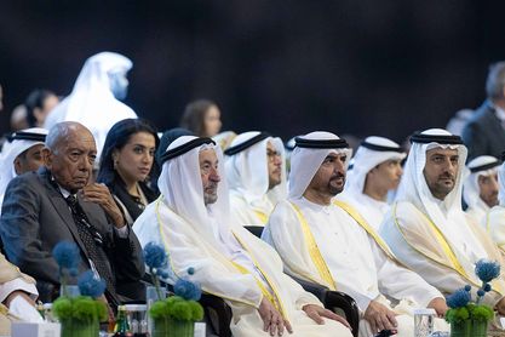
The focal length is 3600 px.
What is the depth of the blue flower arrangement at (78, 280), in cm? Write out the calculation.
Opposite edges: (53, 248), (108, 320)
Real size ~ 31.3 cm
Size in pixels = sqrt((108 - 53)**2 + (320 - 248)**2) = 91 px
Distance = focal length * real size / size in pixels = 3600 * 31.3 / 91 = 1238.2 cm
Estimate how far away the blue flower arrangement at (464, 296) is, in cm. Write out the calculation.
Opposite edges: (479, 260), (479, 321)
Real size ~ 24.0 cm
Size in pixels = 321 - 260 = 61 px
Distance = focal length * real size / size in pixels = 3600 * 24.0 / 61 = 1416.4 cm
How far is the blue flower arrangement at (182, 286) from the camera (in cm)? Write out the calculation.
Opposite edges: (153, 242), (161, 319)
Real size ~ 28.5 cm
Size in pixels = sqrt((161 - 153)**2 + (319 - 242)**2) = 77 px
Distance = focal length * real size / size in pixels = 3600 * 28.5 / 77 = 1332.5 cm
